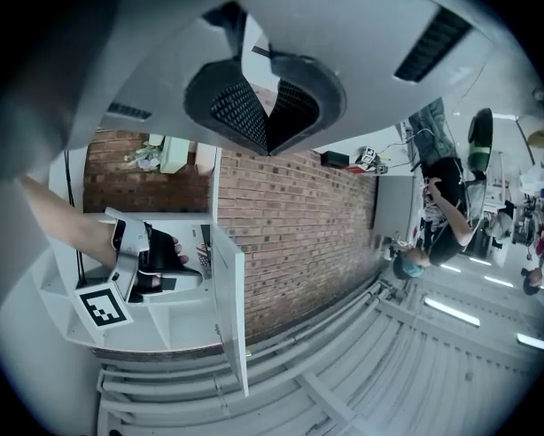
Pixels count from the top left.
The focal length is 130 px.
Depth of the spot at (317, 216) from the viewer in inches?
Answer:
roughly 45 inches
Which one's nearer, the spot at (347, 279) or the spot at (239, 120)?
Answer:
the spot at (239, 120)
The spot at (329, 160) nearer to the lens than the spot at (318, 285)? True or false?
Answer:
true
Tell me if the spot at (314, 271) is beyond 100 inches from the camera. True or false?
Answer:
false
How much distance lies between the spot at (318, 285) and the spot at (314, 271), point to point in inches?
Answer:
roughly 9 inches
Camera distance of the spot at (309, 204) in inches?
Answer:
roughly 42 inches
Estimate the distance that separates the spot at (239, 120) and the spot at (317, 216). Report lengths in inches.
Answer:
roughly 45 inches
